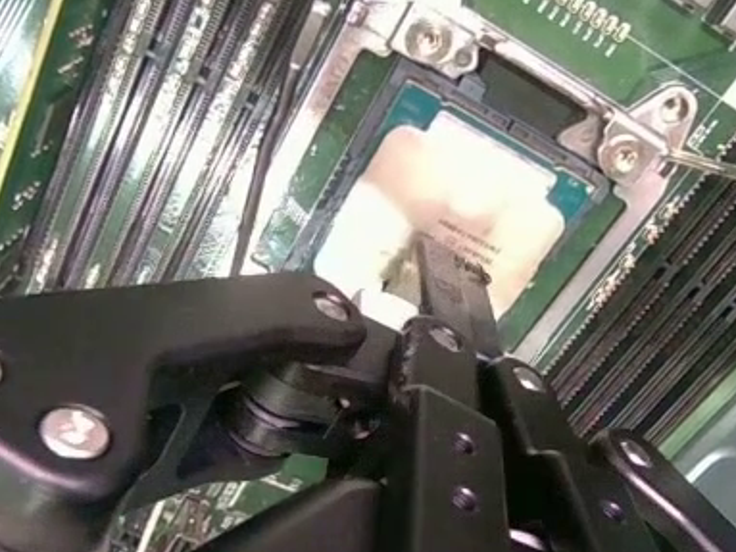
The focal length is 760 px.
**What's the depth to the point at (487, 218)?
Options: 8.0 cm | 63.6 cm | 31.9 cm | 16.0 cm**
16.0 cm

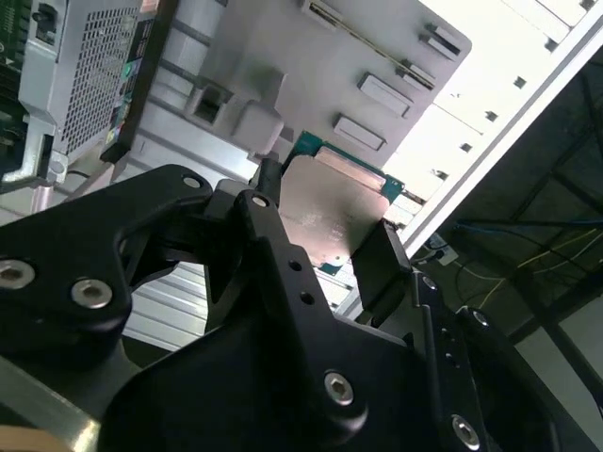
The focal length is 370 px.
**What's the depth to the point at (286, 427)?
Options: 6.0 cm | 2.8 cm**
6.0 cm

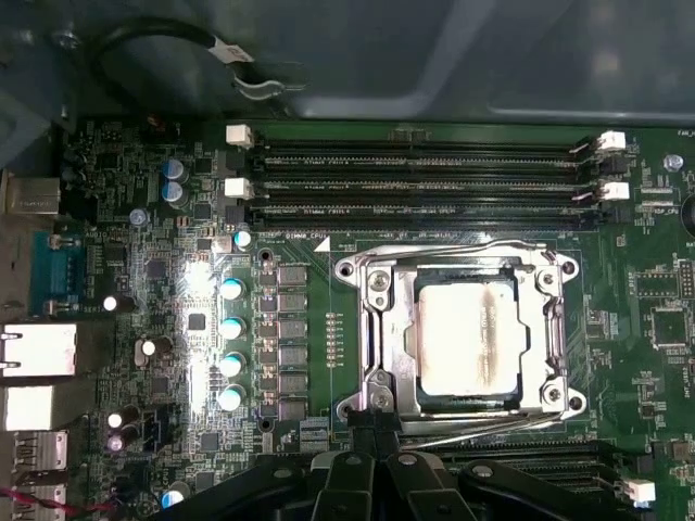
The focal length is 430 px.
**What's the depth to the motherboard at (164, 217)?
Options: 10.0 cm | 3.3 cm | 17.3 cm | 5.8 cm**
17.3 cm

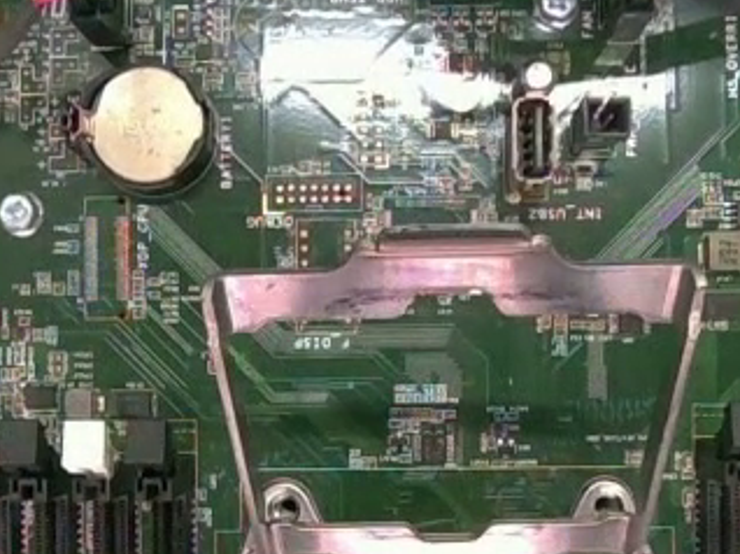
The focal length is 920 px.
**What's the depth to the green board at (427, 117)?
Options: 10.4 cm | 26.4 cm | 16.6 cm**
16.6 cm

